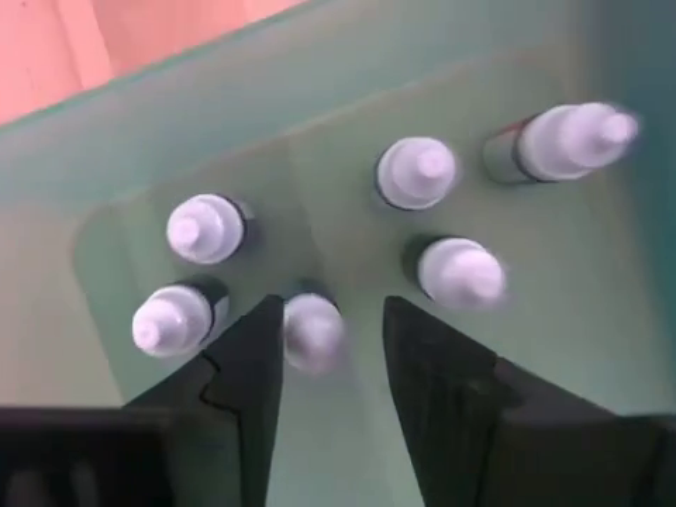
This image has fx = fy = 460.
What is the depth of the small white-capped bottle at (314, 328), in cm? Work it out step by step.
Real size ≈ 1.9 cm
Edge pixels: (314, 293), (314, 373)
Apparent size = 373 − 293 = 80 px
Depth = focal length × real size ÷ apparent size = 460 × 1.9 ÷ 80 = 10.9 cm
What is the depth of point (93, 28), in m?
0.149
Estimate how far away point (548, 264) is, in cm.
14.1
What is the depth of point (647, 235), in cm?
13.6
